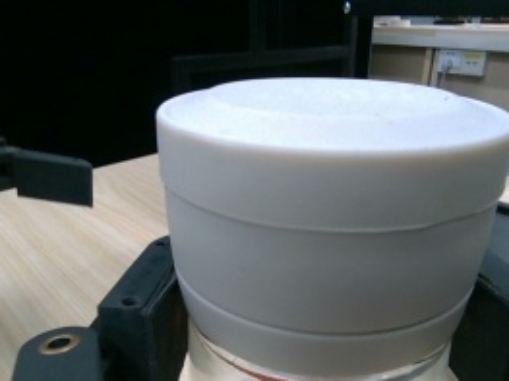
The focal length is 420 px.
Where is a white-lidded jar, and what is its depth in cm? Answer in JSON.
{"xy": [333, 176], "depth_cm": 4.8}
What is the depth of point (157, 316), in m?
0.072
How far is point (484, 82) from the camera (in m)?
1.515
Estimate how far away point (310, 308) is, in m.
0.057
